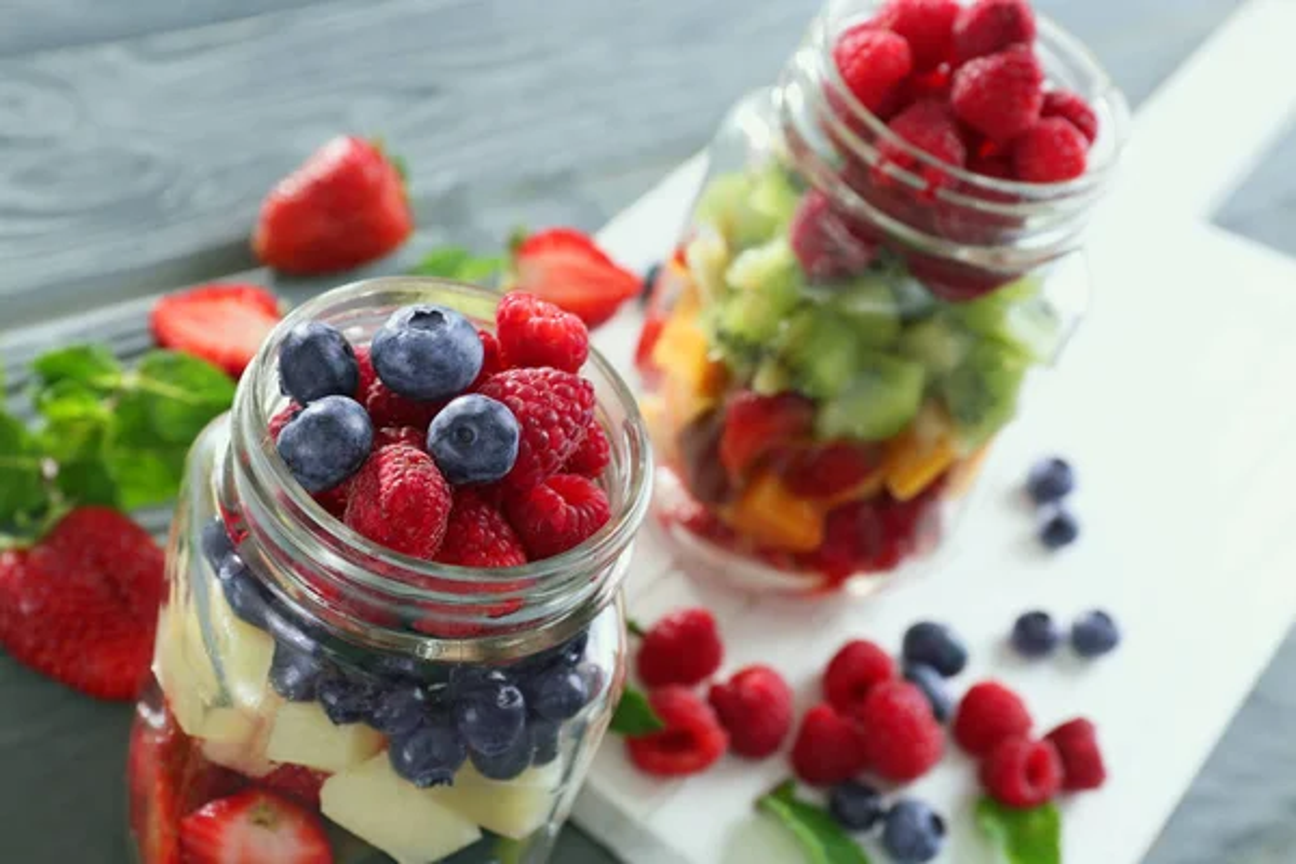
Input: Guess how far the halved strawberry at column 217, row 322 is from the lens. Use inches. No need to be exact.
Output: 20 inches.
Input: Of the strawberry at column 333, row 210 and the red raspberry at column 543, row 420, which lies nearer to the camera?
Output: The red raspberry.
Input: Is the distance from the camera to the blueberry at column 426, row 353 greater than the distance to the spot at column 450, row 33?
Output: Nope.
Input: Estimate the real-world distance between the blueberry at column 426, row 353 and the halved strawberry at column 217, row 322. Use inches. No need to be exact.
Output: 6 inches.
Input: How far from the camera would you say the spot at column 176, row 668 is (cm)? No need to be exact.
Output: 39 centimeters.
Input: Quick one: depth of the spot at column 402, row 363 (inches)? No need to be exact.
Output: 14 inches.
